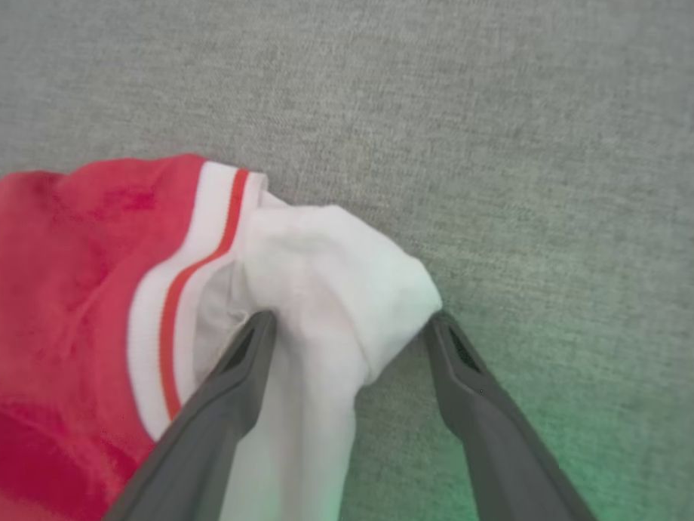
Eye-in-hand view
**Question:** In the actual world, the spot at pixel 138,187 is how far from the spot at pixel 186,296? Tell me briefly.
**Answer:** My estimate is 3.8 centimeters.

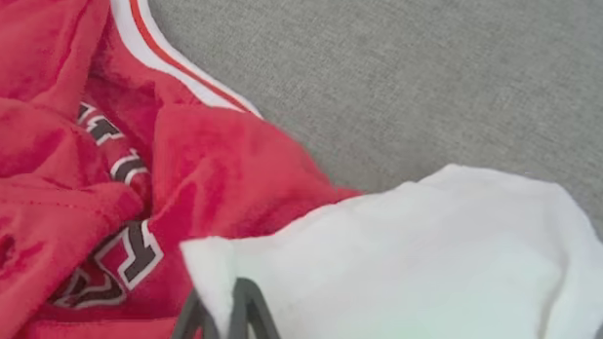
**Question:** In the actual world, the spot at pixel 394,272 is how far from the spot at pixel 53,88? Tell me briefly.
**Answer:** My estimate is 13.7 centimeters.

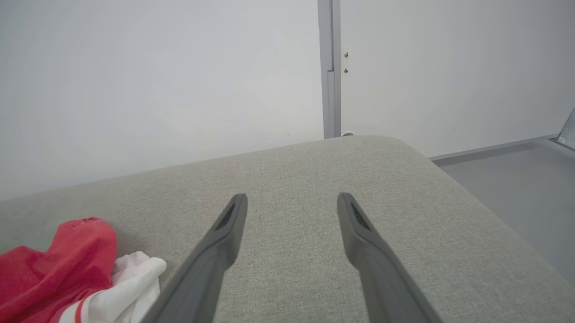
**Question:** In the actual world, the spot at pixel 223,14 is how far from the spot at pixel 159,41? Tell me briefly.
**Answer:** My estimate is 14.9 centimeters.

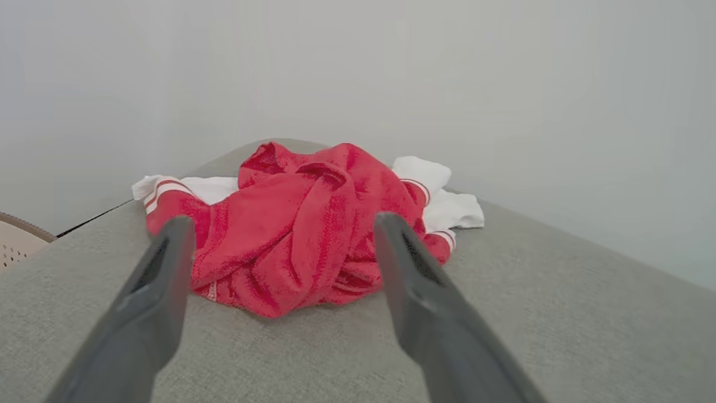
**Question:** In the actual world, the spot at pixel 585,378 is how far from the spot at pixel 667,73? Tell me briefly.
**Answer:** My estimate is 44.4 centimeters.

